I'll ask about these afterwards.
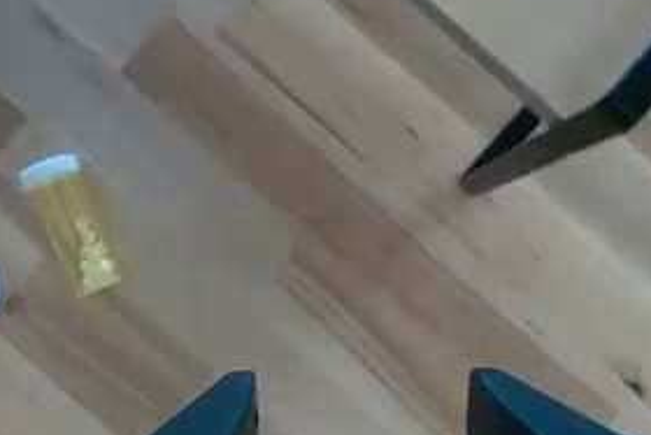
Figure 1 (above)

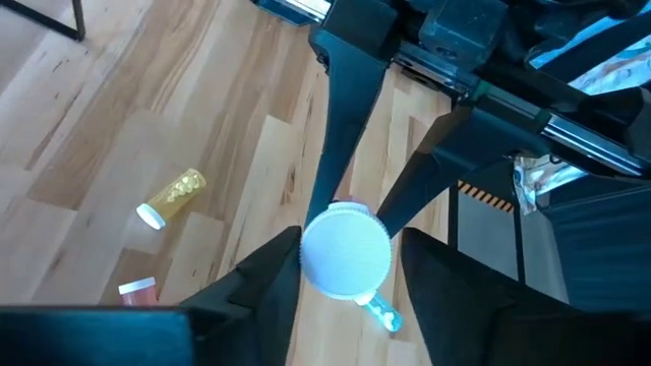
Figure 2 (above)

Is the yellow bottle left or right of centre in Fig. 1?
Left.
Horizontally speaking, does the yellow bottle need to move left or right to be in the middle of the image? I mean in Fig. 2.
Right.
